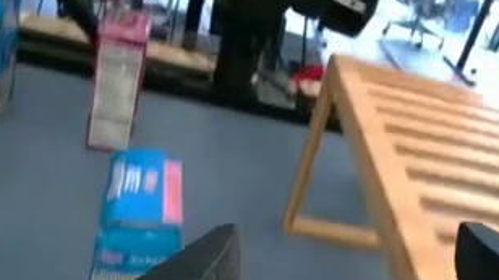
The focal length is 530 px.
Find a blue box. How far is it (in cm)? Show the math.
Pixel: (140, 224)
Edges: (101, 225), (179, 237)
Size in the image = √((179 - 101)² + (237 - 225)²) = 79 px
Real size ≈ 3.5 cm
Depth = focal length × real size / size in the image = 530 × 3.5 / 79 = 23.5 cm
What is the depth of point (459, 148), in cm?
30.7
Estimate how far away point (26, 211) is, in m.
0.402
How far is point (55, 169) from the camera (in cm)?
46.1
